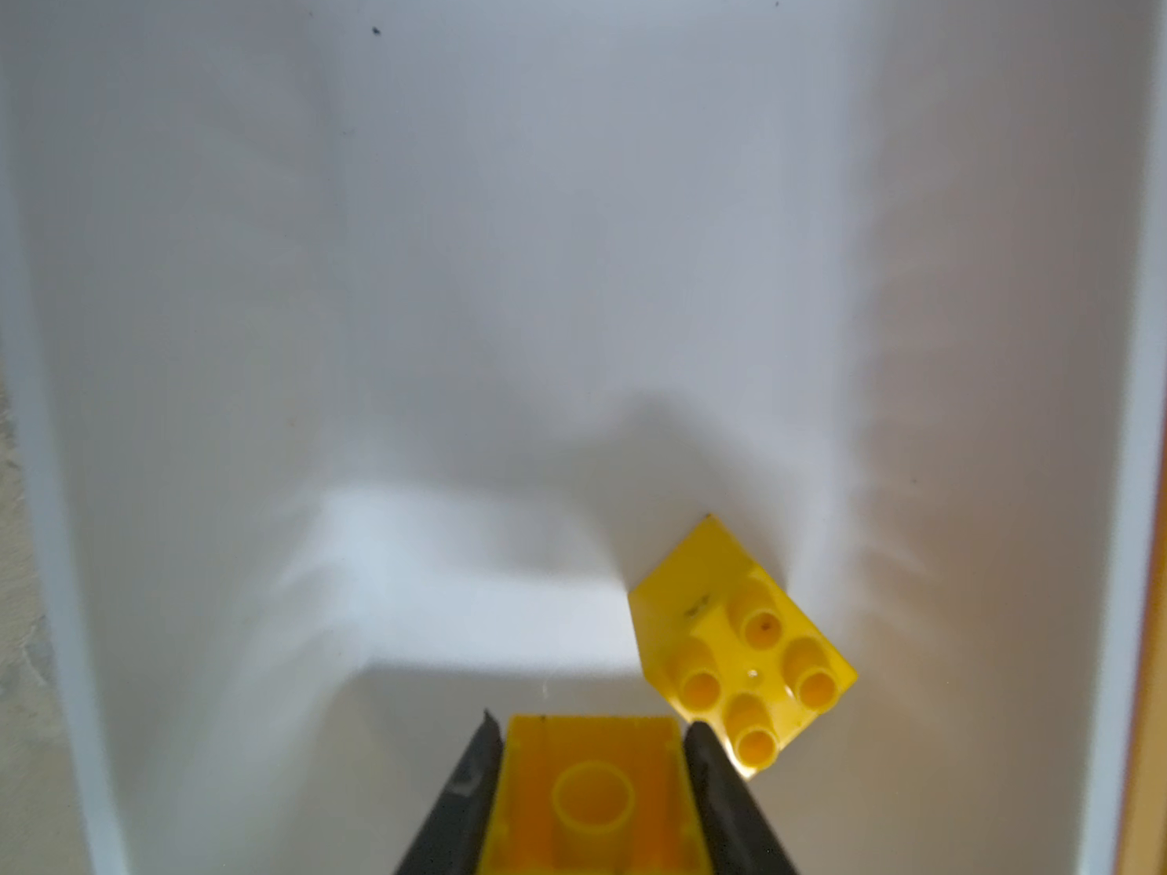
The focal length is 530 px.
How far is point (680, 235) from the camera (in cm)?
12.9
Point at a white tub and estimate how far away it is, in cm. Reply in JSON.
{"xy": [438, 313], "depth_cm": 13.2}
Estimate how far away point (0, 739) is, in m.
0.152
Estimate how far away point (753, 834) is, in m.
0.067
